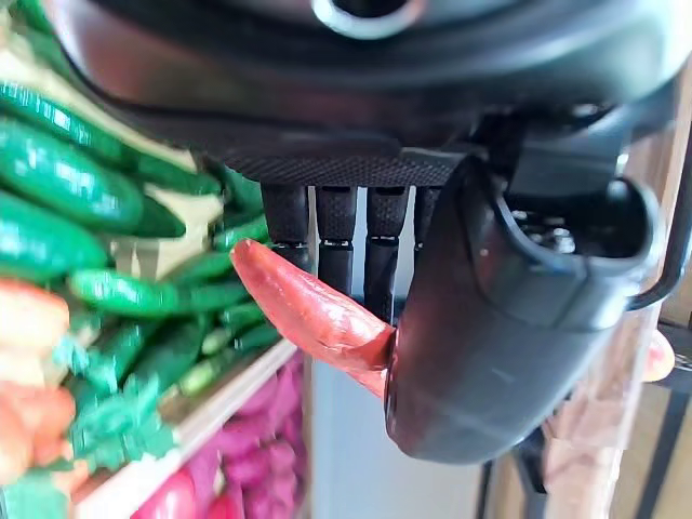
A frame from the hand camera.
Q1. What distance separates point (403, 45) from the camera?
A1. The depth is 4.0 cm.

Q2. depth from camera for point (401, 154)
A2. 6.3 cm, roughly.

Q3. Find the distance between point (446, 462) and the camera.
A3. Estimated at 7.8 cm.

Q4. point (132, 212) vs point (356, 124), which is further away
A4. Point (132, 212), I'd say.

